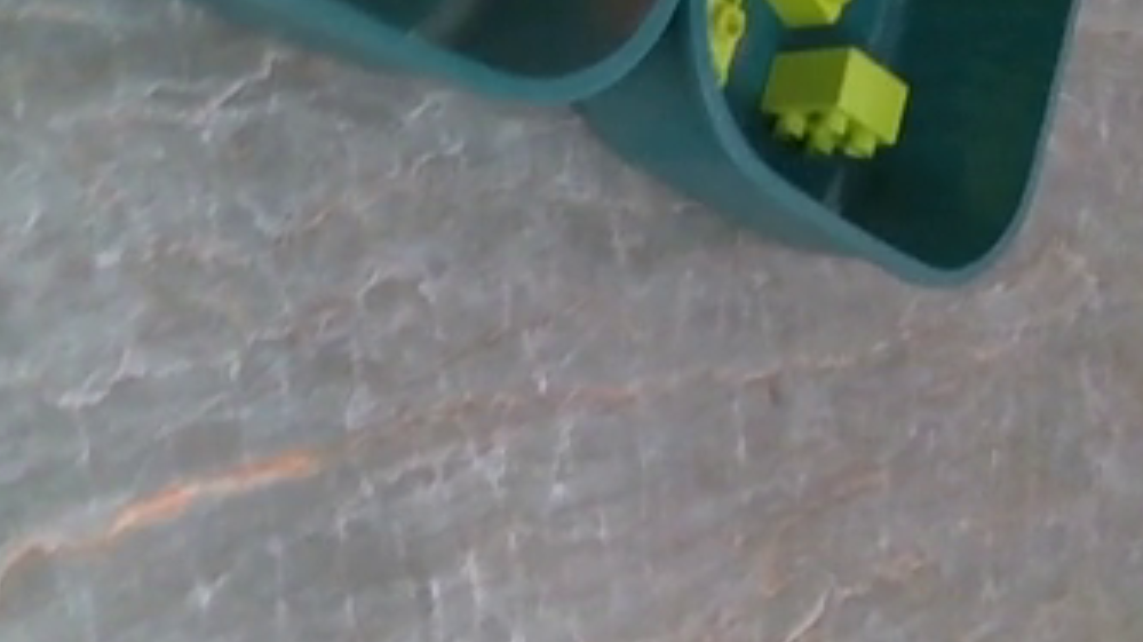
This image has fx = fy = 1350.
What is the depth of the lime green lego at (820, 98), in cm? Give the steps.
Physical span ≈ 4.4 cm
Edges: (766, 89), (905, 112)
Span in the image = √((905 − 766)² + (112 − 89)²) = 141 px
Depth = focal length × physical span ÷ span in the image = 1350 × 4.4 ÷ 141 = 42.1 cm
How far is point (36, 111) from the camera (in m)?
0.28
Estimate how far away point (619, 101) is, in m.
0.35
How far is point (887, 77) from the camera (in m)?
0.42
